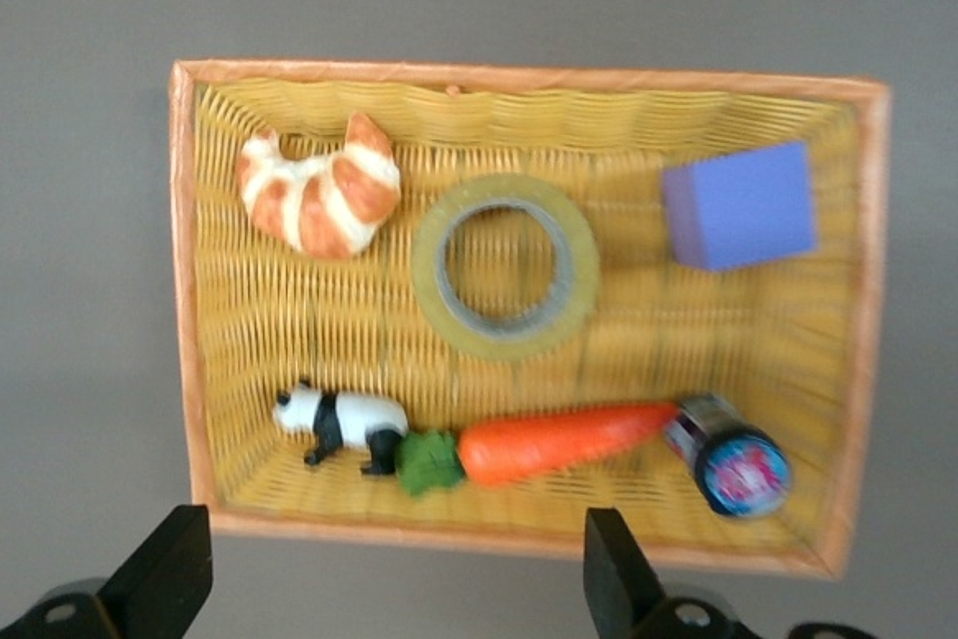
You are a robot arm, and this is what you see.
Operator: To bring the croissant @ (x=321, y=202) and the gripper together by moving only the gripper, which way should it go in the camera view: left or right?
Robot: left
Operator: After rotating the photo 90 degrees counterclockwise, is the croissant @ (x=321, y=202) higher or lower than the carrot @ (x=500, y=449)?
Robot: lower
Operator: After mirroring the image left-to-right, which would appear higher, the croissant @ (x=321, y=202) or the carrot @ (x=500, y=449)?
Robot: the croissant
